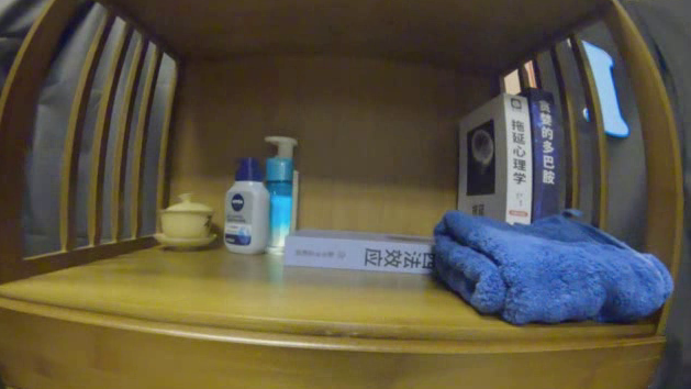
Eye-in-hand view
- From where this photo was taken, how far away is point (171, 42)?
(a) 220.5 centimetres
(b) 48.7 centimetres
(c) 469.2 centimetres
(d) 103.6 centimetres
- b
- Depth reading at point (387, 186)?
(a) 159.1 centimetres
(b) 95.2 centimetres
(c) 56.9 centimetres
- c
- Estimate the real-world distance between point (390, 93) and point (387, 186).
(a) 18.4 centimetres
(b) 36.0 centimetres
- a
